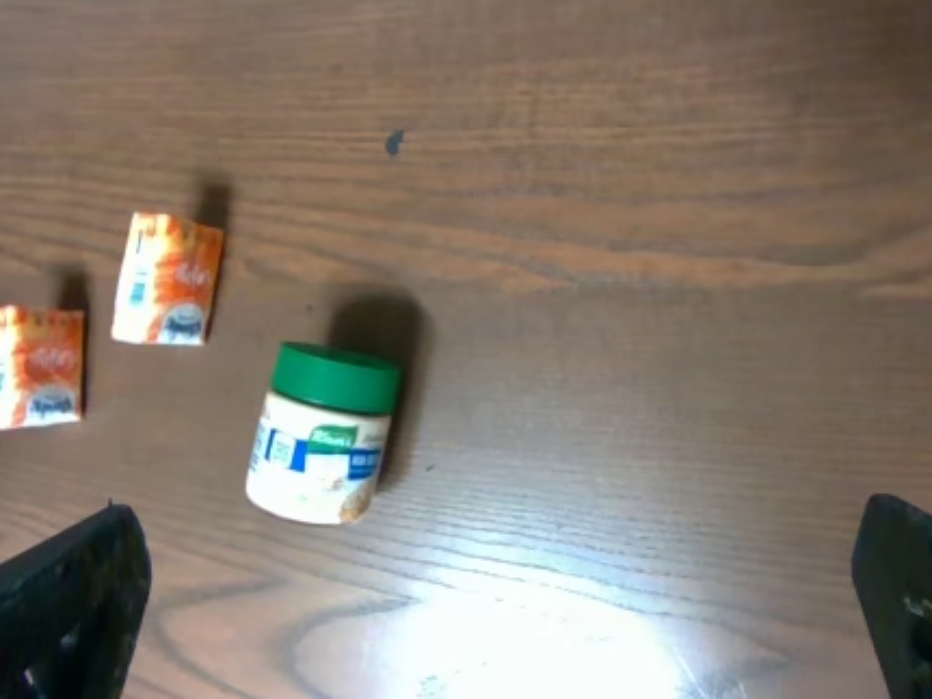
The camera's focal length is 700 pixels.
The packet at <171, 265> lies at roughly 40.4 cm from the camera.
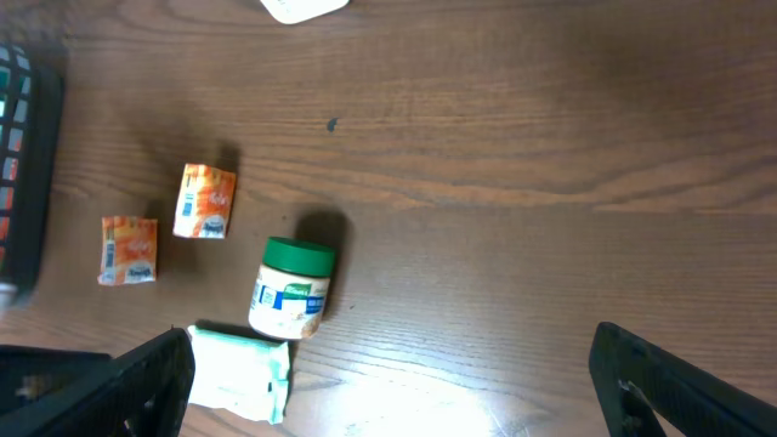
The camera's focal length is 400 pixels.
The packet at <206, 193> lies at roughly 40.4 cm from the camera.
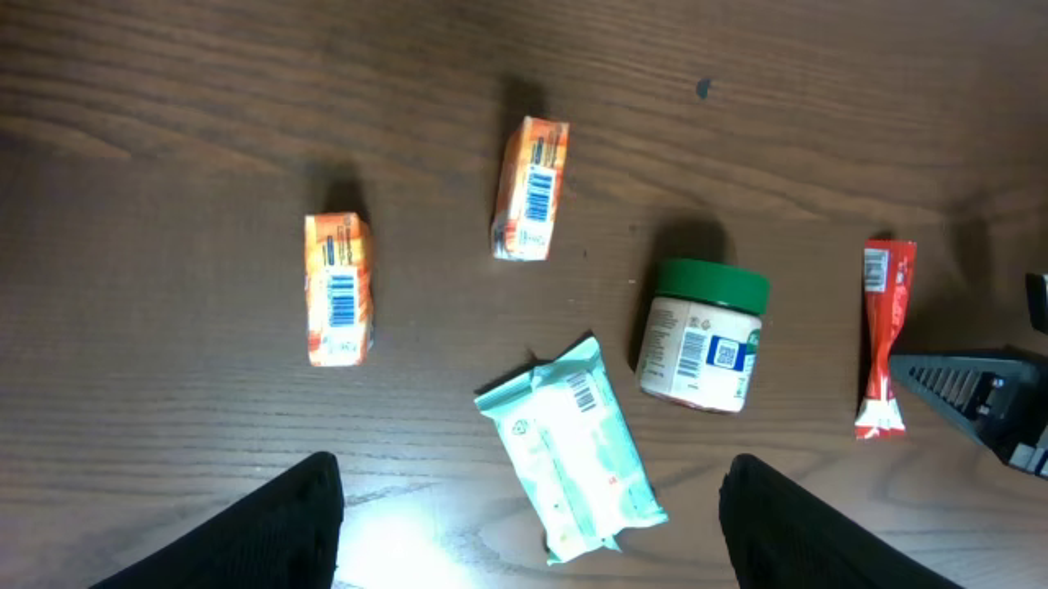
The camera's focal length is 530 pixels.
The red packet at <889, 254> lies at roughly 39.9 cm from the camera.
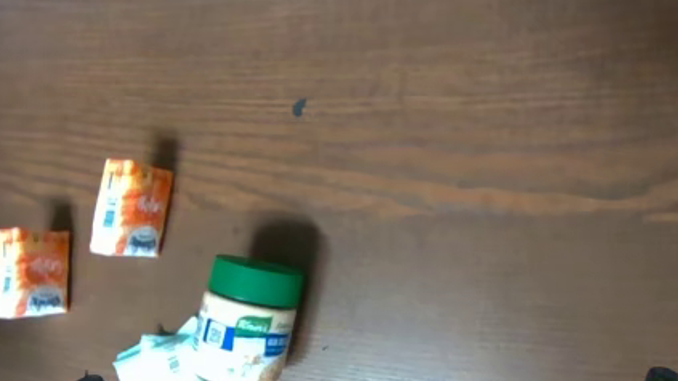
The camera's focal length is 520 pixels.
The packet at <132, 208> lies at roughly 40.5 cm from the camera.
